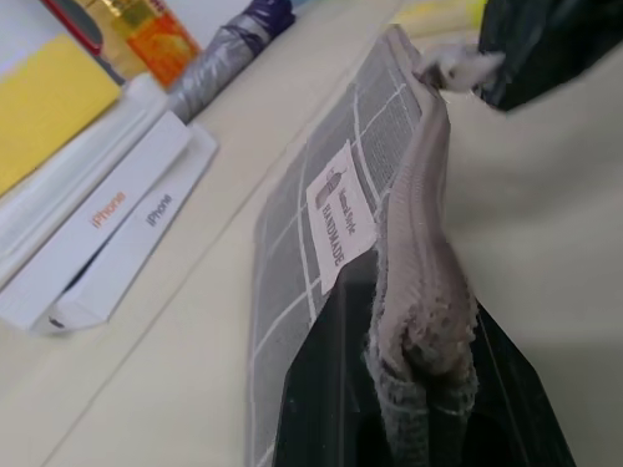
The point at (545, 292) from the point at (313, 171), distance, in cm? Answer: 8.9
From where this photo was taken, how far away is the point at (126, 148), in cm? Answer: 35.5
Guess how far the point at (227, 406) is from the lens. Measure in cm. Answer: 18.8
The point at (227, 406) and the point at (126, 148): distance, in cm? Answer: 23.1
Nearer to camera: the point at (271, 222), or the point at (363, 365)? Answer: point at (363, 365)
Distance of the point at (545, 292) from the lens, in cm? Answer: 13.5
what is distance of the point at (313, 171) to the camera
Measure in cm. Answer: 18.1
